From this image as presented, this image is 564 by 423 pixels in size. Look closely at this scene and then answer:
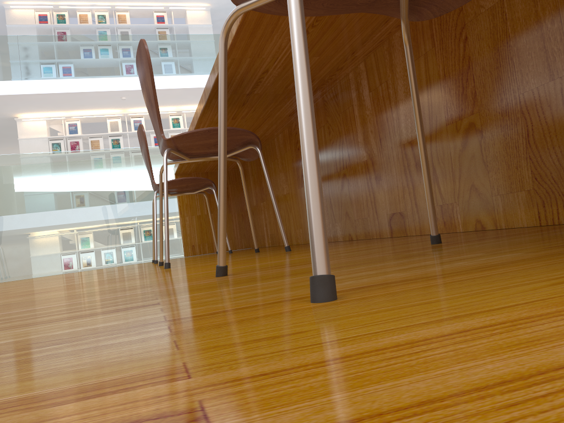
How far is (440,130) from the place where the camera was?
1.20 meters

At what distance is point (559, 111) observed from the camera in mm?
866

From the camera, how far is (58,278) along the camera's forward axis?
6.10 ft

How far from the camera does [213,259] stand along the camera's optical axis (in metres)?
1.67

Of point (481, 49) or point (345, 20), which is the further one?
point (345, 20)

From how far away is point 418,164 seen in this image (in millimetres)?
1305

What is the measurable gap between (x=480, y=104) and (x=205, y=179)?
1602 mm

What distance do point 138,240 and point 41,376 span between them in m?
3.12

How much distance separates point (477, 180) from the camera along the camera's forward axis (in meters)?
1.09

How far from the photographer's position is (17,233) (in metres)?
2.96

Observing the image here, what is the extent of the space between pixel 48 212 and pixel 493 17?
280cm

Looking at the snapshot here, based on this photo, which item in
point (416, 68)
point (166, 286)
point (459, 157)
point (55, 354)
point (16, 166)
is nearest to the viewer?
point (55, 354)

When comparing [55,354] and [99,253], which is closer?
[55,354]

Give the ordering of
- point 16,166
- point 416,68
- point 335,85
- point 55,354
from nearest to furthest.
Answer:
point 55,354 → point 416,68 → point 335,85 → point 16,166

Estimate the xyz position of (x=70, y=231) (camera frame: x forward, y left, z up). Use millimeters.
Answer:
(3064, 1329, -123)

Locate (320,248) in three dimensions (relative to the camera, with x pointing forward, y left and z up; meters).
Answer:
(0.32, -0.02, -0.02)

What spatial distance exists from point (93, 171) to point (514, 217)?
2747 millimetres

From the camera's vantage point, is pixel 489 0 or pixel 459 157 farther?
pixel 459 157

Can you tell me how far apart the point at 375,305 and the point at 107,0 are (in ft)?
32.9

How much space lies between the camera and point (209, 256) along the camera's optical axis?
2262 mm

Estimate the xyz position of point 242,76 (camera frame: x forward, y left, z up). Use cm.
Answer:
(152, 12, 42)

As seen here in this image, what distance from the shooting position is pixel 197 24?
9.57 metres

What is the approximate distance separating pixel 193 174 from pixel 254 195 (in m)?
0.50
